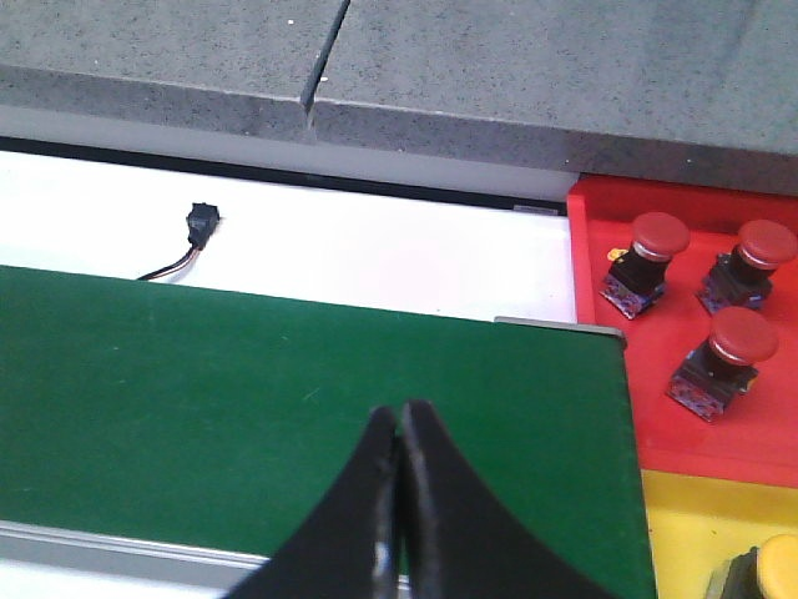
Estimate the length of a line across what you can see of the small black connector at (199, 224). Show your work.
Physical span ≈ 3.5 cm
Endpoints: (191, 242), (210, 205)
Apparent span = √((210 - 191)² + (242 - 205)²) = 42 px
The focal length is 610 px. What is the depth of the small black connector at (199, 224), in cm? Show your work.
Distance from the camera = focal length · physical span / apparent span = 610 · 3.5 / 42 = 50.8 cm
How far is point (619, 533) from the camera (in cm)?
29.7
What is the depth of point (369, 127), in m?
0.472
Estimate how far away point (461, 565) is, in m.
0.064
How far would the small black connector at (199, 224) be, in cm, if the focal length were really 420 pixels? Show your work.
Distance from the camera = focal length · physical span / apparent span = 420 · 3.5 / 42 = 35.0 cm
